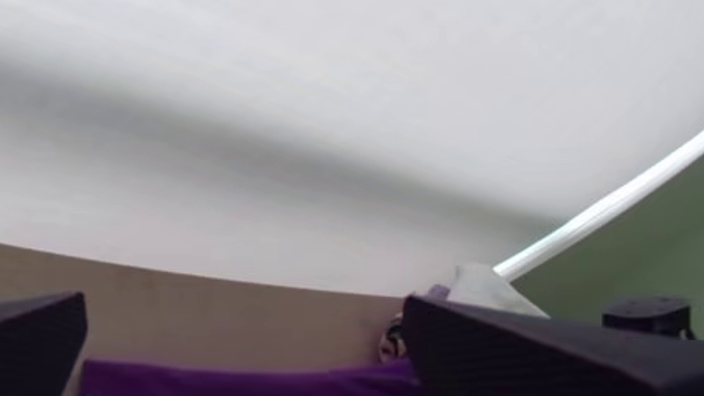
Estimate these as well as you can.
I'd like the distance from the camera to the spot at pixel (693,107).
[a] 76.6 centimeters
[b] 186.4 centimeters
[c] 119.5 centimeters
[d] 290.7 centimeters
a
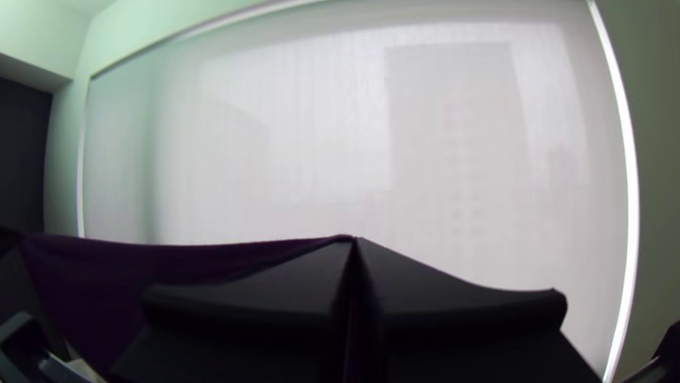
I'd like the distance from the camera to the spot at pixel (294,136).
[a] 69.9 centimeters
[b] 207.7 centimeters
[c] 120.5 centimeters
a
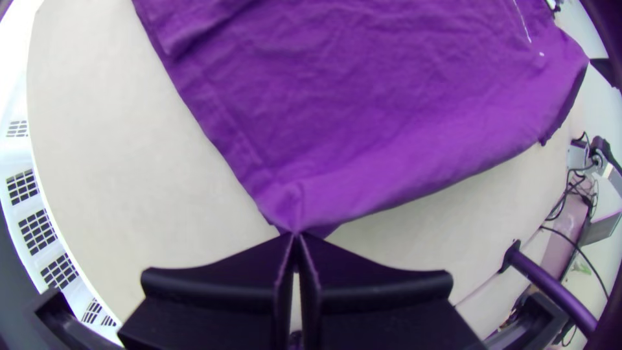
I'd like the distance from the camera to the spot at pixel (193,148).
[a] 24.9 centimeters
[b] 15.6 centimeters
b
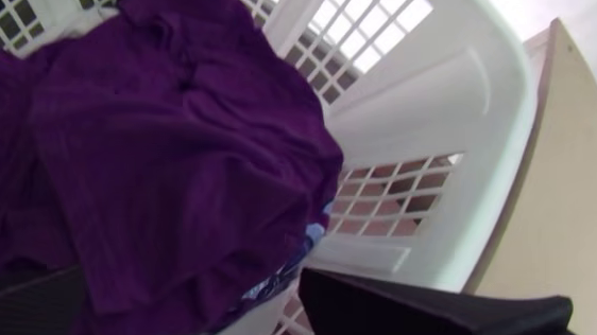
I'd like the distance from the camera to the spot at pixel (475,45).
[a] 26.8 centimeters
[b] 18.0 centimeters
a
